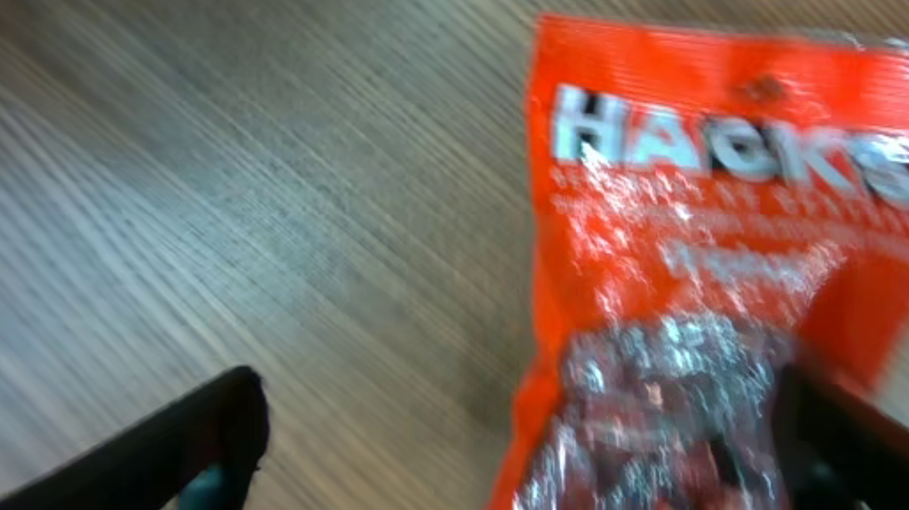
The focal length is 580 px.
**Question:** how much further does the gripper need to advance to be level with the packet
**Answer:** around 5.4 cm

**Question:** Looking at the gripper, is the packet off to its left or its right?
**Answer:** right

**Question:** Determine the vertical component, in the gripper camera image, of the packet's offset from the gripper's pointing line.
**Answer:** up by 1.9 cm

